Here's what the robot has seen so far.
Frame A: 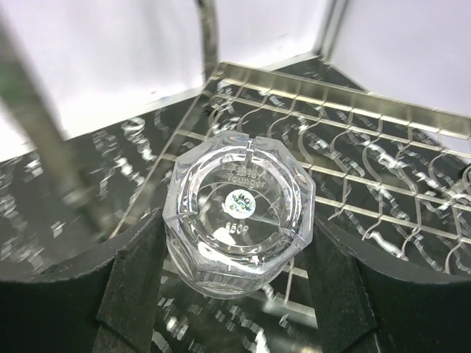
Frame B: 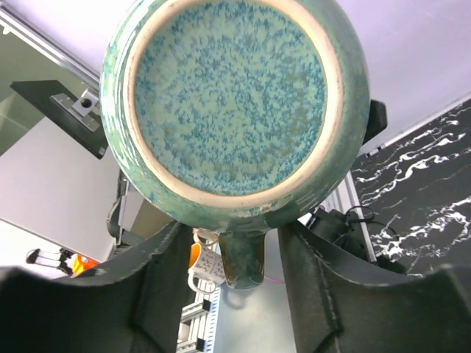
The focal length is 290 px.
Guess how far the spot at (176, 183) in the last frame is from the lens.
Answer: 103 mm
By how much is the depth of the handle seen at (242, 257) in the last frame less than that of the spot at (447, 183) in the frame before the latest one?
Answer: 244 mm
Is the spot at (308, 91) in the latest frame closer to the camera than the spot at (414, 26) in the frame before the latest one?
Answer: yes
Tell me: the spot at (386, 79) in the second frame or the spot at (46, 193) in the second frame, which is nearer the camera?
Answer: the spot at (386, 79) in the second frame
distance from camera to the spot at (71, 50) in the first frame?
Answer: 348 mm
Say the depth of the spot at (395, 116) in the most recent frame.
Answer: 695 mm
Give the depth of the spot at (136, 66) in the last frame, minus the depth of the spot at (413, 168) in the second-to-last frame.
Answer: -298 mm
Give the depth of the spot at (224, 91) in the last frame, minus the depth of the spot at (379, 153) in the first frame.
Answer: -307 mm
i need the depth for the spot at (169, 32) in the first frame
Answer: 402 mm
